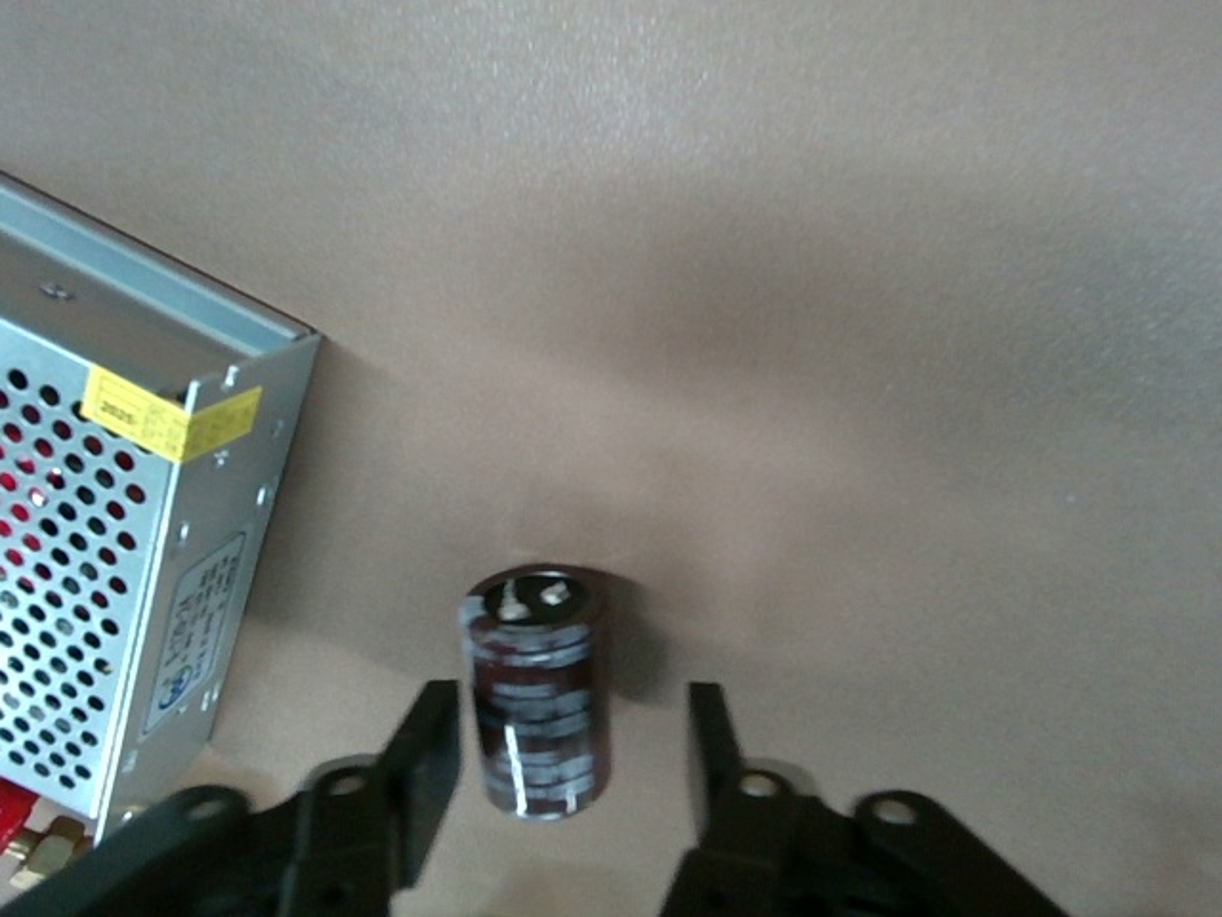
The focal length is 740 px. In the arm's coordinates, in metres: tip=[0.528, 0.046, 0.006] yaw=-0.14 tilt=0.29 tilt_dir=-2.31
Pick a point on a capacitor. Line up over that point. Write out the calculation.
Capacitor: at (539, 692)
Where the gripper would land: (570, 746)
Offset right in the image ≈ -0.001 m
Offset up in the image ≈ 0.024 m
Image right, in the arm's axes = (cos(yaw), sin(yaw)) = (cos(-0.14), sin(-0.14)) = (0.990, -0.140)
Image up, in the arm's axes = (-sin(yaw), cos(yaw)) = (0.140, 0.990)
Move = offset right * image right + offset up * image up = -0.001 * (0.990, -0.140) + 0.024 * (0.140, 0.990) = (0.002, 0.024) m
Goal = tip + move = (0.528, 0.046) + (0.002, 0.024) = (0.530, 0.070) m
Length of the move = sqrt(0.002^2 + 0.024^2) = 0.024 m
Already lined up (within 0.02 m)? 0.024 >= 0.02, so no
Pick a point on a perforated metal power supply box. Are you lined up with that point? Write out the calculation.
Perforated metal power supply box: at (115, 554)
Where the gripper would land: (570, 746)
Offset right in the image ≈ -0.077 m
Offset up in the image ≈ 0.054 m
Image right, in the arm's axes = (cos(yaw), sin(yaw)) = (cos(-0.14), sin(-0.14)) = (0.990, -0.140)
Image up, in the arm's axes = (-sin(yaw), cos(yaw)) = (0.140, 0.990)
Move = offset right * image right + offset up * image up = -0.077 * (0.990, -0.140) + 0.054 * (0.140, 0.990) = (-0.069, 0.064) m
Goal = tip + move = (0.528, 0.046) + (-0.069, 0.064) = (0.459, 0.110) m
Length of the move = sqrt((-0.069)^2 + 0.064^2) = 0.094 m
Lined up (within 0.02 m)? 0.094 >= 0.02, so no
